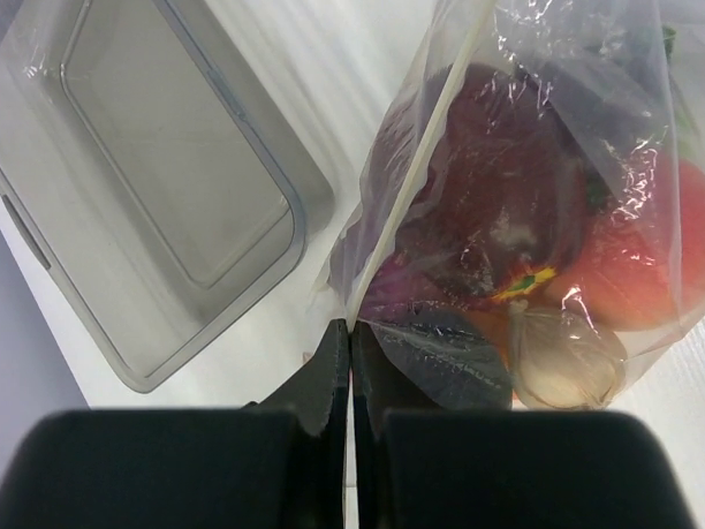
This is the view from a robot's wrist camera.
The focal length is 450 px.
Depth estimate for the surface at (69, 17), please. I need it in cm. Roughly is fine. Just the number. 47
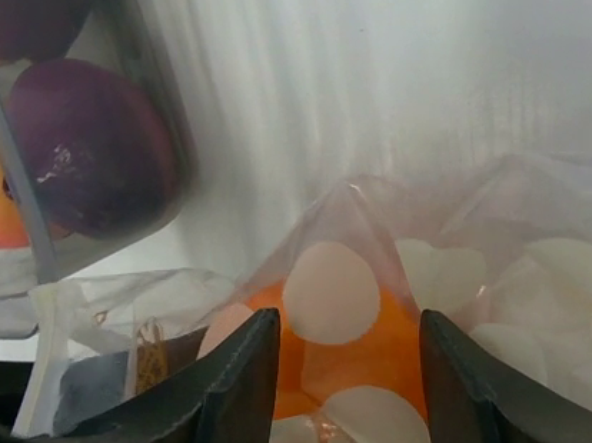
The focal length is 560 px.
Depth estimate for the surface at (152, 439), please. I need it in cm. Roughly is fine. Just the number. 6
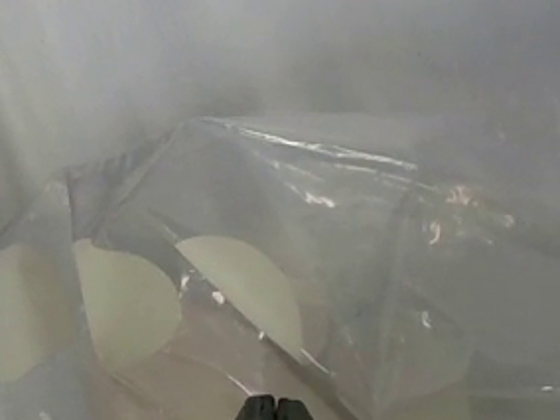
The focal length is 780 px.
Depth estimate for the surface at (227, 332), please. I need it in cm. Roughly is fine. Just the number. 16
